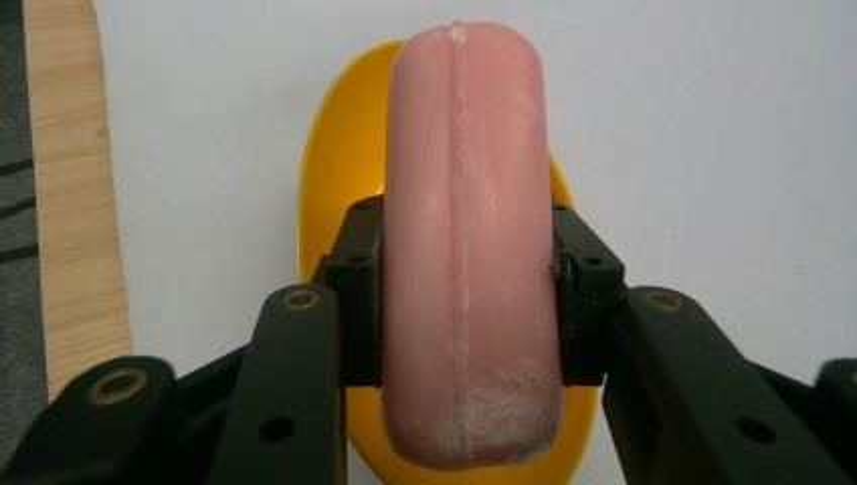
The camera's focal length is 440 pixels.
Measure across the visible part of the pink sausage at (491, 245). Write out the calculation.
Actual size ≈ 2.7 cm
Opposite edges: (385, 245), (552, 245)
Size in pixels = 552 − 385 = 167 px
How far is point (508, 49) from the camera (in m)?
0.072
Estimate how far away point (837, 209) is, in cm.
18.2
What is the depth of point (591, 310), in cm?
6.9
